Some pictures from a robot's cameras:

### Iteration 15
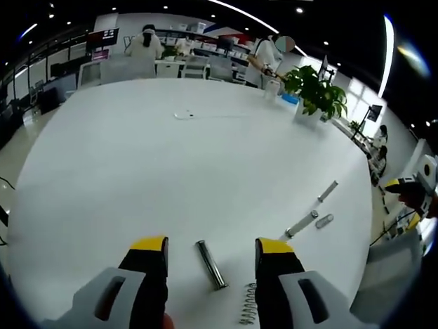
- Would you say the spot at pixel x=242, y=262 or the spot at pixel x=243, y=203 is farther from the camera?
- the spot at pixel x=243, y=203

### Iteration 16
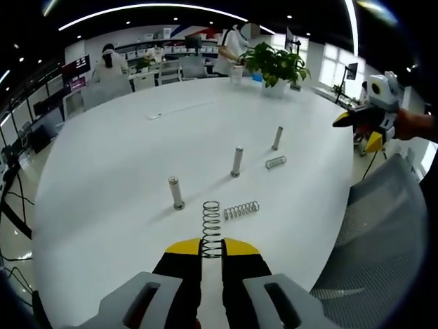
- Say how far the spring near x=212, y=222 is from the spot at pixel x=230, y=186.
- 74 mm
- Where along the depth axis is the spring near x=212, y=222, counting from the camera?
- 193 mm
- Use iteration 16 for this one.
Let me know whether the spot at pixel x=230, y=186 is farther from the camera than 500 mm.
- no

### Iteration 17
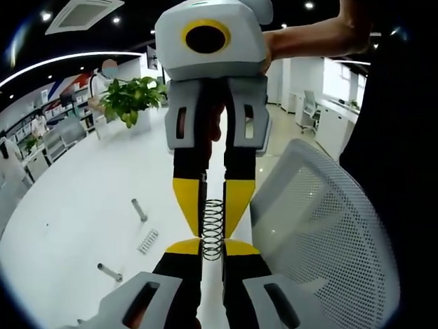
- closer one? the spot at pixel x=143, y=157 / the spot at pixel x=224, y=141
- the spot at pixel x=143, y=157
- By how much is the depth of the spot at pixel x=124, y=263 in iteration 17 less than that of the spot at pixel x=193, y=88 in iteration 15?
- 490 mm

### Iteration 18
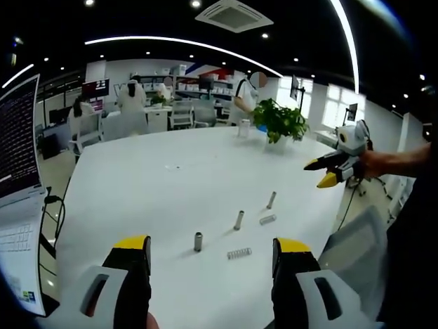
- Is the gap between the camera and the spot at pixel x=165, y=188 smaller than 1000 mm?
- yes
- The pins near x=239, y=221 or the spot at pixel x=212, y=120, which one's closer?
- the pins near x=239, y=221
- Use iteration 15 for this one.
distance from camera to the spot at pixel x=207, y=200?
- 202 mm

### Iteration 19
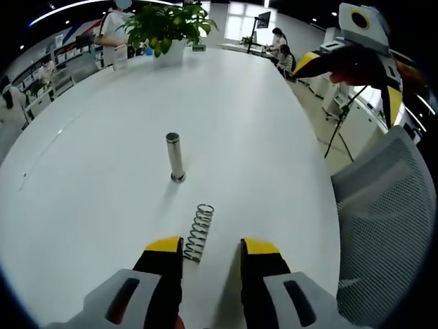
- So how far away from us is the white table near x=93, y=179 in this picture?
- 140 mm
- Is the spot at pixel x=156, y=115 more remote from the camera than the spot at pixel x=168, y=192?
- yes
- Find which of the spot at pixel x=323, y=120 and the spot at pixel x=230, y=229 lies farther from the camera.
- the spot at pixel x=323, y=120
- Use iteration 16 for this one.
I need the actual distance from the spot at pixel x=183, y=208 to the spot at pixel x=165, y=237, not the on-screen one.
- 54 mm
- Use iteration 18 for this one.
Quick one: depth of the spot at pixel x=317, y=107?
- 4363 mm

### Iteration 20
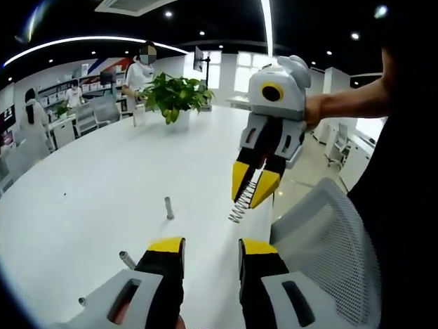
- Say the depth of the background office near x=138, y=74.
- 1096 mm
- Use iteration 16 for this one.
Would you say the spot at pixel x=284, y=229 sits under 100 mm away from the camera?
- no
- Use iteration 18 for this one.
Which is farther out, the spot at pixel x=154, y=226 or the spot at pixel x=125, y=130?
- the spot at pixel x=125, y=130
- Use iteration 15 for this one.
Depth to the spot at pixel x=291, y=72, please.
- 597 mm
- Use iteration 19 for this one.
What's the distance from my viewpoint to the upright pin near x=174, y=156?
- 130 mm
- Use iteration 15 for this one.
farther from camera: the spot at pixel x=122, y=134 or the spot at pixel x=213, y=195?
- the spot at pixel x=122, y=134
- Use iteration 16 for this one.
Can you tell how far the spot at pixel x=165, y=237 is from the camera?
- 170 mm
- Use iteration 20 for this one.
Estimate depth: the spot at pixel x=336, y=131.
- 2359 mm
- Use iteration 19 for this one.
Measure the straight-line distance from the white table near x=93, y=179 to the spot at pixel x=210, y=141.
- 172 mm
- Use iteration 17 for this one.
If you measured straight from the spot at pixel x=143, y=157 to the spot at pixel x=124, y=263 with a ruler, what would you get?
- 382 mm
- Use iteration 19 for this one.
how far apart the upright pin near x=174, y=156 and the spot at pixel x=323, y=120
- 3060 mm
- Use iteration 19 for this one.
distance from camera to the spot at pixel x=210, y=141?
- 207 mm
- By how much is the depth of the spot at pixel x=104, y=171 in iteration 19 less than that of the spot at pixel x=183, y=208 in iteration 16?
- 59 mm
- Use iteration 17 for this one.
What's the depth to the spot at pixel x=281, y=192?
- 258 mm
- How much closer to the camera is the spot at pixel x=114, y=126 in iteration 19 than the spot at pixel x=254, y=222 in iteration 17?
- 92 mm
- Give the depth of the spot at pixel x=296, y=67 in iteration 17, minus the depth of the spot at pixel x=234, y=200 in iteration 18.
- 3054 mm
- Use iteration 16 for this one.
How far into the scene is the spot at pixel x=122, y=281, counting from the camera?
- 112 mm
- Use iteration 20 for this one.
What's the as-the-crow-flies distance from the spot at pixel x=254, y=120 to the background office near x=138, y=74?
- 1473 mm
